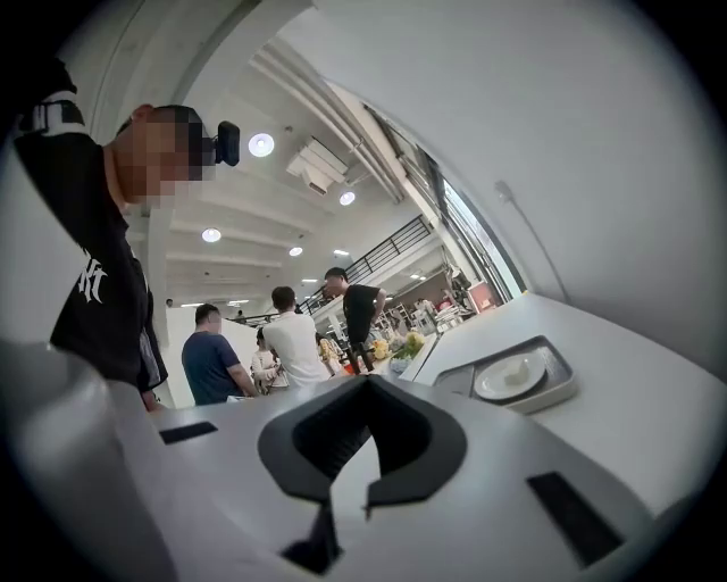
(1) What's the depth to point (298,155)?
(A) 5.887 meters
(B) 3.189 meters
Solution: B
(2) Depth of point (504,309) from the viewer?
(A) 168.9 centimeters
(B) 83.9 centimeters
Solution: B
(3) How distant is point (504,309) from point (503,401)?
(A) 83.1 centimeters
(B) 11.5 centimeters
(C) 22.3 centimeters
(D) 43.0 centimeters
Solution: A
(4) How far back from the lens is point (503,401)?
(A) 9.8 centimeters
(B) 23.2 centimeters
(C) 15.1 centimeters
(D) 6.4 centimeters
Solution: B
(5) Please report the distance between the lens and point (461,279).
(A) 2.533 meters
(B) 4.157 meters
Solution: B
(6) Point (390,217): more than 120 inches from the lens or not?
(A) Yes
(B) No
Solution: A
